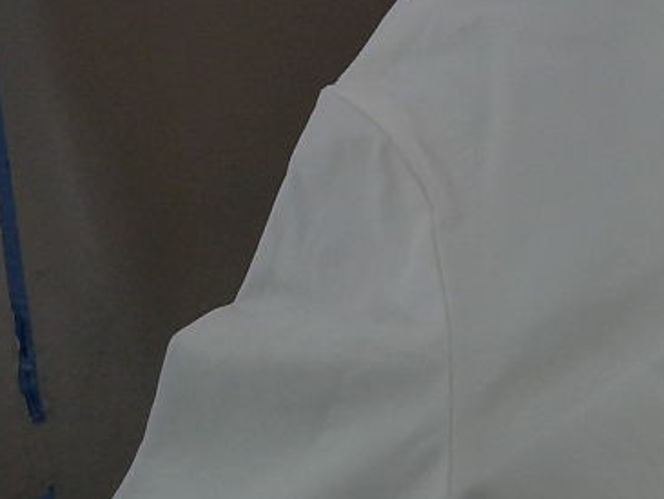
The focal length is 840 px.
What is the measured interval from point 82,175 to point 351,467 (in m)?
0.18

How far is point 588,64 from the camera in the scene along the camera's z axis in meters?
0.28

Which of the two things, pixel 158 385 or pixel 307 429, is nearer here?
pixel 307 429

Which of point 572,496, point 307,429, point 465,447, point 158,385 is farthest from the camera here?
point 158,385

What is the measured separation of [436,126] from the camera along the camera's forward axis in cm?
30.4

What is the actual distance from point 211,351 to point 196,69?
124 millimetres

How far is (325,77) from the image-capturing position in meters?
0.33

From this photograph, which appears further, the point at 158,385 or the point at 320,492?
the point at 158,385

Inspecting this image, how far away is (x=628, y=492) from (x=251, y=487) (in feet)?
0.43

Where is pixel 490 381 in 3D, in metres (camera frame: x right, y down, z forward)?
(0.051, 0.043, 0.272)

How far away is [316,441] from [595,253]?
0.12m

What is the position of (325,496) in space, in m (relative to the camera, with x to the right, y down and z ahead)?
(-0.002, 0.085, 0.287)

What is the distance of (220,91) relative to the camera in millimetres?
354

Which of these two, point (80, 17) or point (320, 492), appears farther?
point (80, 17)

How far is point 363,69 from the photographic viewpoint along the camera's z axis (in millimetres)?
324

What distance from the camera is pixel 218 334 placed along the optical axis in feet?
1.06

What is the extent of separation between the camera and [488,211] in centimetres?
28.7

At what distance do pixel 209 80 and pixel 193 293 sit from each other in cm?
9.2

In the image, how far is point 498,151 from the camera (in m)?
0.29

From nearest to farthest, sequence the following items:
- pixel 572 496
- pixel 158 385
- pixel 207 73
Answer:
1. pixel 572 496
2. pixel 158 385
3. pixel 207 73

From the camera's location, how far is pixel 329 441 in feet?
0.96

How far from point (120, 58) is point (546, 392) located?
0.24 meters

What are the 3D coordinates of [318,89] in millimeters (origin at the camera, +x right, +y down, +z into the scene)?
(-5, -63, 332)
